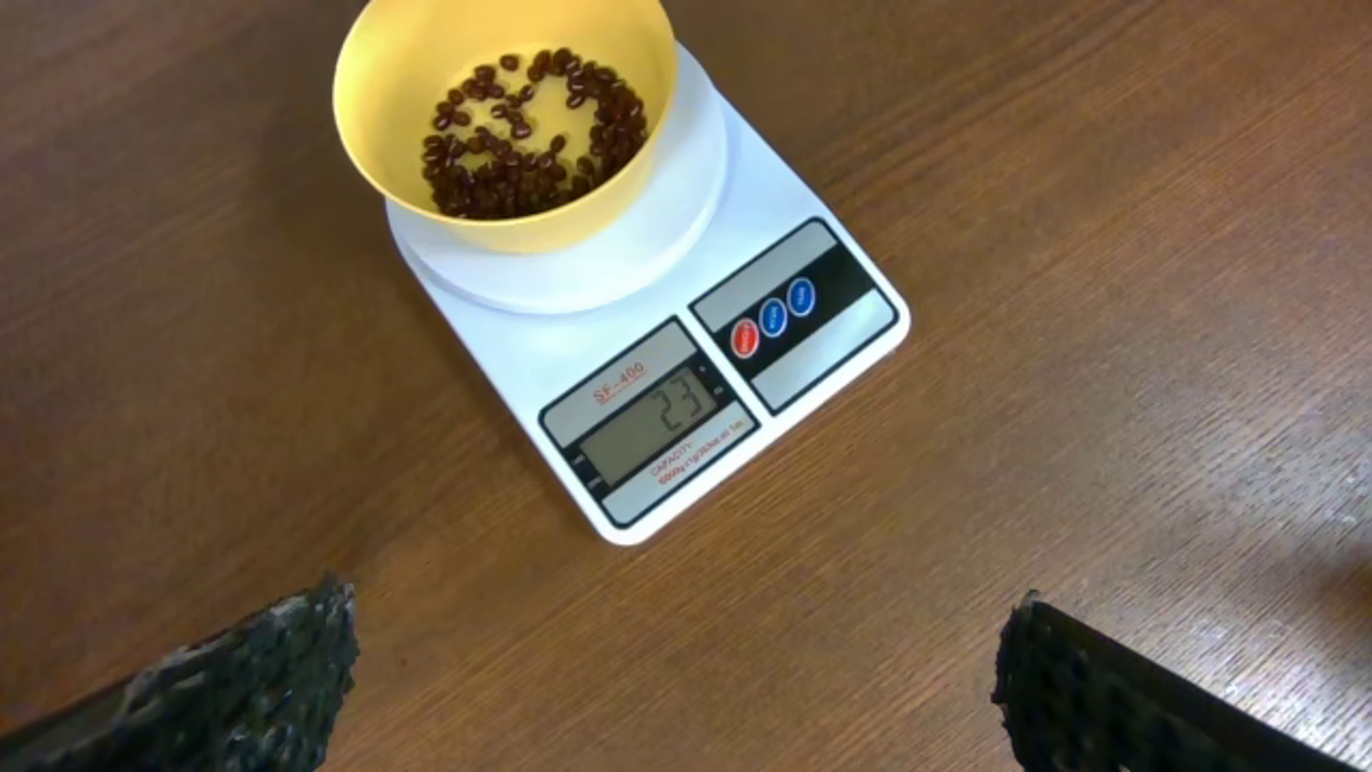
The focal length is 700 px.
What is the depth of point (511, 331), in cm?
27.6
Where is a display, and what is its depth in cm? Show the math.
Position in the image: (674, 406)
Opposite edges: (591, 465), (701, 386)
Size in pixels = sqrt((701 - 591)**2 + (465 - 386)**2) = 135 px
Real size ~ 5.2 cm
Distance = focal length * real size / size in pixels = 700 * 5.2 / 135 = 27.0 cm
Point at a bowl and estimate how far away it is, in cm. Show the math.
Position in the image: (416, 46)
Opposite edges: (337, 126), (661, 126)
Size in pixels = 661 - 337 = 324 px
Real size ~ 11.4 cm
Distance = focal length * real size / size in pixels = 700 * 11.4 / 324 = 24.6 cm
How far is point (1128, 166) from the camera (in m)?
0.317
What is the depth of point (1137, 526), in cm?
27.1
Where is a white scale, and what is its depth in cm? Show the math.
Position in the image: (665, 339)
Opposite edges: (495, 388), (787, 169)
Size in pixels = sqrt((787 - 495)**2 + (388 - 169)**2) = 365 px
Real size ~ 15.1 cm
Distance = focal length * real size / size in pixels = 700 * 15.1 / 365 = 29.0 cm
